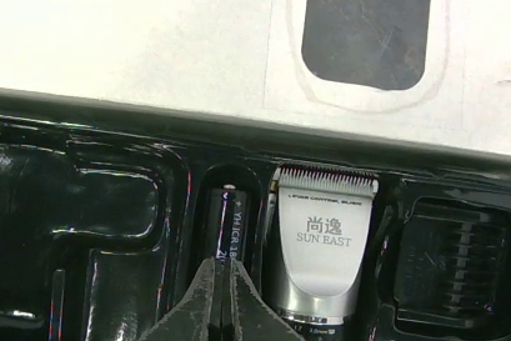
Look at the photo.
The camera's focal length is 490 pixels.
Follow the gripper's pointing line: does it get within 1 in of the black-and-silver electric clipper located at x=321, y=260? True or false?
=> False
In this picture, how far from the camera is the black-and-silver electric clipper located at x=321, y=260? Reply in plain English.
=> The camera is 7.5 in from the black-and-silver electric clipper located at x=321, y=260.
